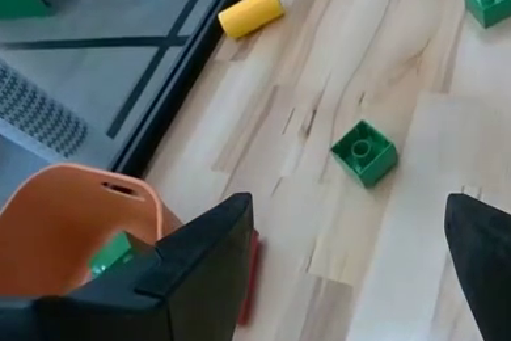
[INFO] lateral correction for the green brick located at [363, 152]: Right.
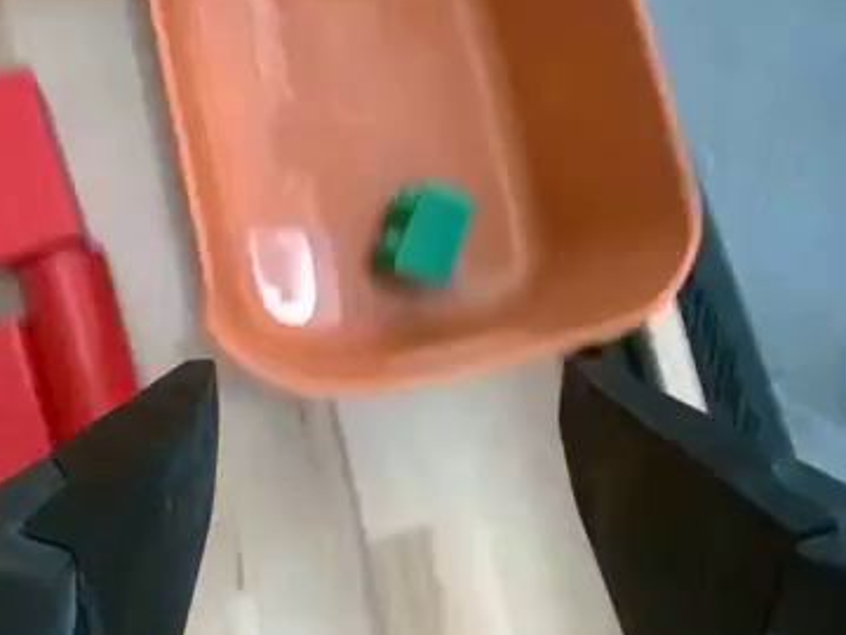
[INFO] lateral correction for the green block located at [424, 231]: Right.
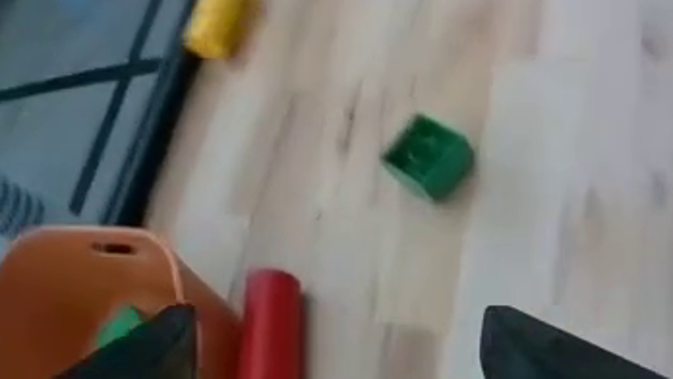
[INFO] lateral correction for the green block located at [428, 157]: Right.
